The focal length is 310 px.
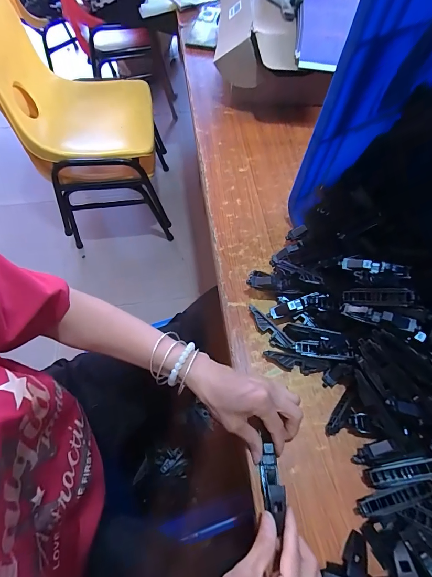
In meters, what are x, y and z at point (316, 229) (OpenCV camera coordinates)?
(0.143, -0.085, 0.441)

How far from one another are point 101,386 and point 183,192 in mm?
889

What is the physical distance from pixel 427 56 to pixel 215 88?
0.40 m

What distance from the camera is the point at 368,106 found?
351 mm

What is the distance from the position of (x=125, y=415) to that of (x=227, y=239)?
322 millimetres

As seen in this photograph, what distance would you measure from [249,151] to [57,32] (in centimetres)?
134.3

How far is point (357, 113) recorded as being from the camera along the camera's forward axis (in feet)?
1.15

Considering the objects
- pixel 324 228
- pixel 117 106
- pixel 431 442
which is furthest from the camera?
pixel 117 106

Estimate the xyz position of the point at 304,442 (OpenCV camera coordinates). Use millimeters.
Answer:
(102, 177, 370)

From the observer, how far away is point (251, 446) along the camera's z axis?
13.88 inches

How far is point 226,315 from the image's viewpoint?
434 mm

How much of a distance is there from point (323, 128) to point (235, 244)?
0.651 ft

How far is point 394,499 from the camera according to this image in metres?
0.33

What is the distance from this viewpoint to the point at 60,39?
1301 millimetres

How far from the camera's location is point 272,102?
0.58 metres

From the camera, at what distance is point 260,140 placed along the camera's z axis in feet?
1.88

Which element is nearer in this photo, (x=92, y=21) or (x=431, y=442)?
(x=431, y=442)

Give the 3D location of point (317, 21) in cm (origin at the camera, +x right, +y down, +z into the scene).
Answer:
(16.0, -42.1, 47.4)

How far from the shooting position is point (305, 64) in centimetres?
47.9

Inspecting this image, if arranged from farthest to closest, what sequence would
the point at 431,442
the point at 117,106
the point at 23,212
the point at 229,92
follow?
the point at 23,212 > the point at 117,106 > the point at 229,92 > the point at 431,442

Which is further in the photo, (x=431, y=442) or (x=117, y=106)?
(x=117, y=106)

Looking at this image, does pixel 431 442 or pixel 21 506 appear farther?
pixel 431 442
